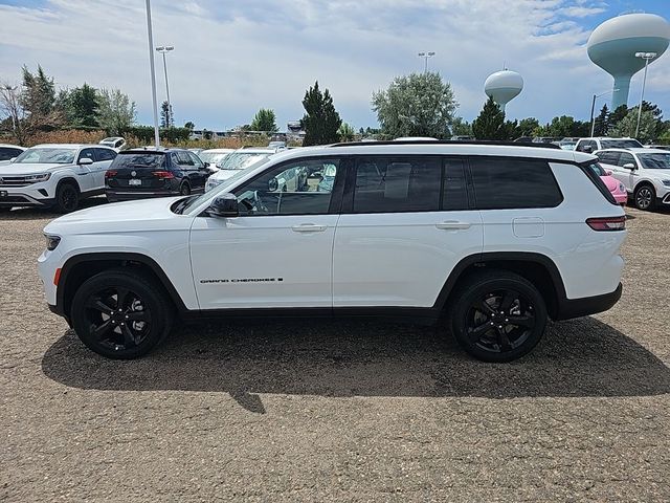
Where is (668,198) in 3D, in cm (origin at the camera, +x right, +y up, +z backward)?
(910, 144, -1295)

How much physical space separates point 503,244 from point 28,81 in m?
44.1

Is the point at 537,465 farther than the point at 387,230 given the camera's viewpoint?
No

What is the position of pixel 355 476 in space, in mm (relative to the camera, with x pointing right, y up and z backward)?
(116, -1279, -2703)

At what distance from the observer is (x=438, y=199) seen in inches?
154

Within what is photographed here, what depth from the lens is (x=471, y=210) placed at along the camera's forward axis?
3.88 m

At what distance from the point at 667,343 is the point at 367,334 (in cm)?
282

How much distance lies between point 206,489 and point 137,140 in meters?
44.2

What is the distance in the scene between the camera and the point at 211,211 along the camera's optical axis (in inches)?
152

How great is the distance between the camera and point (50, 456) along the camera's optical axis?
2857 millimetres

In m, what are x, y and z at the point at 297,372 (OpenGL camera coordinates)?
(-0.30, -0.99, -3.87)

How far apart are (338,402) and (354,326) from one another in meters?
1.40

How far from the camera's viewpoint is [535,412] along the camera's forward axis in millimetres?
3338

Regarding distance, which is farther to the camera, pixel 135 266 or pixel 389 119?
pixel 389 119

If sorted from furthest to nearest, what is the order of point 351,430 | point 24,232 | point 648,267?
1. point 24,232
2. point 648,267
3. point 351,430

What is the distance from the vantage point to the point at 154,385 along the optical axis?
3.67 m

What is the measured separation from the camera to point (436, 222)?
3.82 m

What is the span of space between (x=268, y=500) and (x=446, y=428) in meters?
1.27

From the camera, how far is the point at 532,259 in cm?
384

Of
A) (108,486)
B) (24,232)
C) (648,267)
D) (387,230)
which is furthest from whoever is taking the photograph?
(24,232)

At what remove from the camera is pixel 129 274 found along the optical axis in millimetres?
3926

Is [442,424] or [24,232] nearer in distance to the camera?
[442,424]

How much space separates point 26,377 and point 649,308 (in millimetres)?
6266
